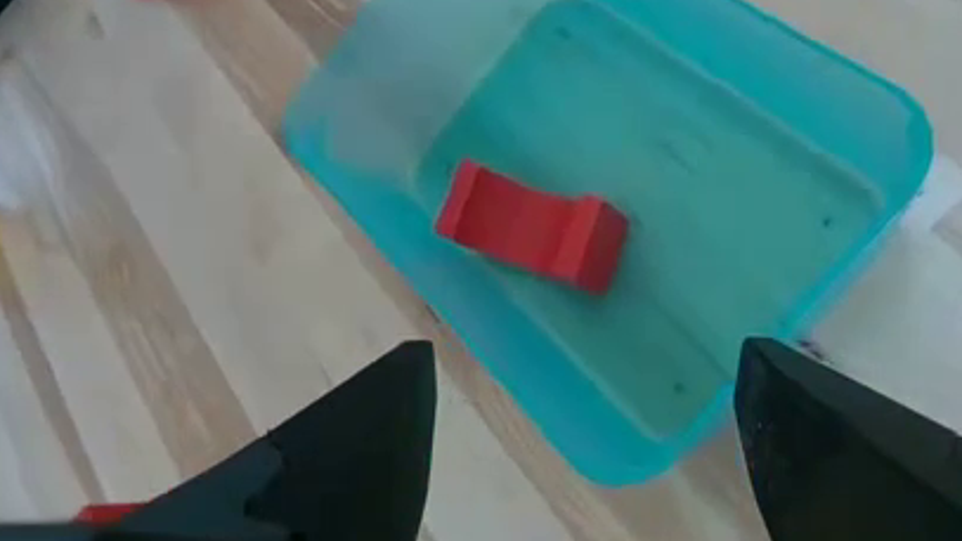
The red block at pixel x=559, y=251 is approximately 0.028 m in width.
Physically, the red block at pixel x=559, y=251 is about 0.067 m in length.
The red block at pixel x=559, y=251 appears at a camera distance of 0.280 m.
